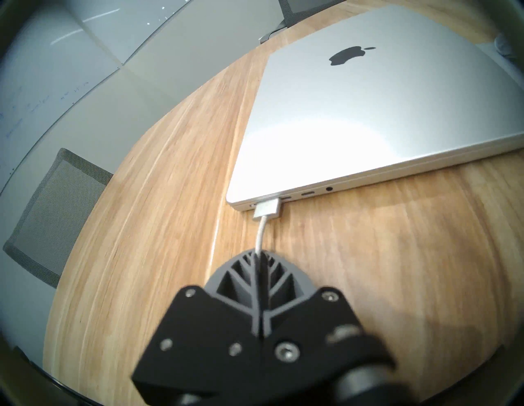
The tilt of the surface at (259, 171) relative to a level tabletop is 1°.
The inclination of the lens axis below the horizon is 43°.
